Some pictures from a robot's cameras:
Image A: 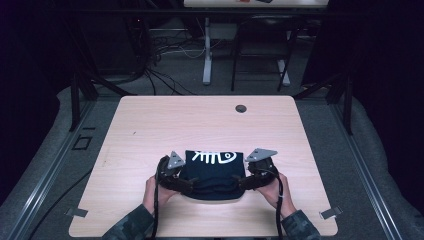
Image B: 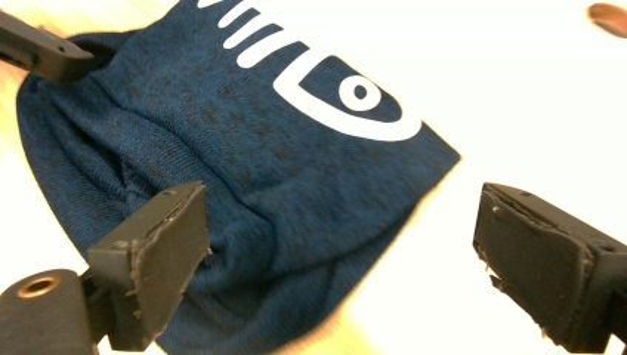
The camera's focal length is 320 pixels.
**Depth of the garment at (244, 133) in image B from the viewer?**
17.1 centimetres

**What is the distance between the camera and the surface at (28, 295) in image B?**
5.6 centimetres

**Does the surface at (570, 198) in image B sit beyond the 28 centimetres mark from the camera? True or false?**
false

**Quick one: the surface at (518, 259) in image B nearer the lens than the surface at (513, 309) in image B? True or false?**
true

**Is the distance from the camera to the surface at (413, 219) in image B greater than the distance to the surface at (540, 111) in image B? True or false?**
false

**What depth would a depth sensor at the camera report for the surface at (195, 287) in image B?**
14.1 centimetres

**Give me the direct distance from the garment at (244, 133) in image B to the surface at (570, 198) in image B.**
19.5 centimetres

